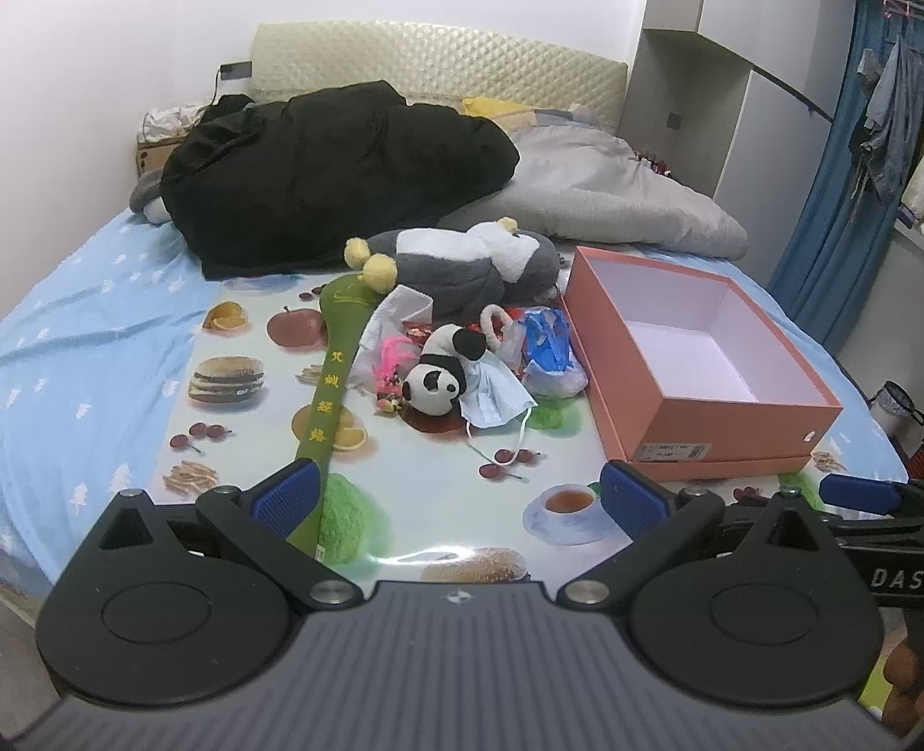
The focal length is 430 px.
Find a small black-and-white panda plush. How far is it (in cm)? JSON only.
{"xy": [434, 384], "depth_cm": 43.6}
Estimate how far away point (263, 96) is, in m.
1.595
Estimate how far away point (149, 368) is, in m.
0.442
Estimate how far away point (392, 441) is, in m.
0.432
